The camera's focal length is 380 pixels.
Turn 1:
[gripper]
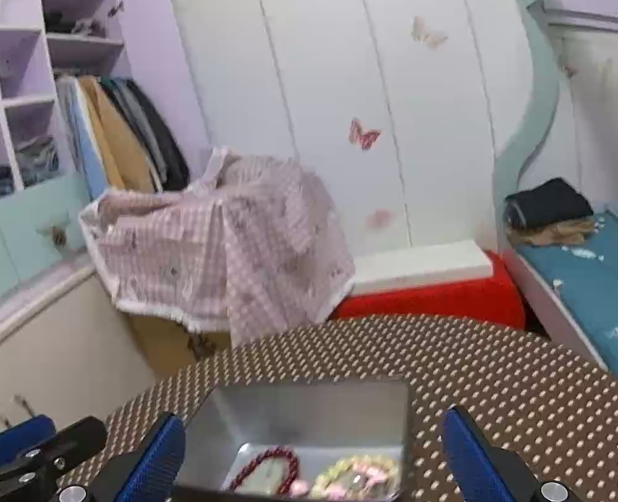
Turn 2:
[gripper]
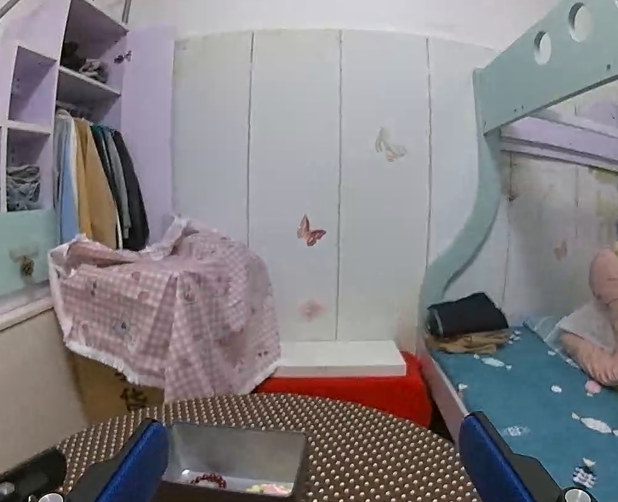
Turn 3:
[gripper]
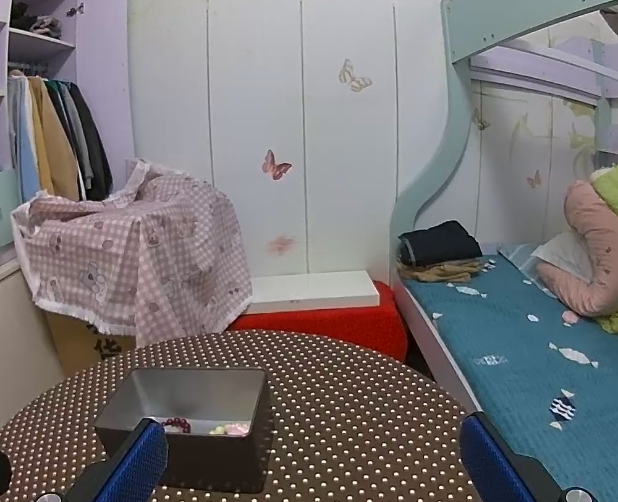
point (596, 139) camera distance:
1.569 m.
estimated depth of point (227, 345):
0.526 m.
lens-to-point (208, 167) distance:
1.643 m.
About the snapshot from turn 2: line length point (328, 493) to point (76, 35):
2.010 m.
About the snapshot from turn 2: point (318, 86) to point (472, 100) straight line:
0.718 m.
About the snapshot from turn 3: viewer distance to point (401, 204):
1.688 m.
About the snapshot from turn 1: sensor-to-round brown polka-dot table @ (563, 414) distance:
0.226 m.
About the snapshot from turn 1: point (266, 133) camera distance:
1.562 m.
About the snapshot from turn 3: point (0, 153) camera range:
0.991 m.
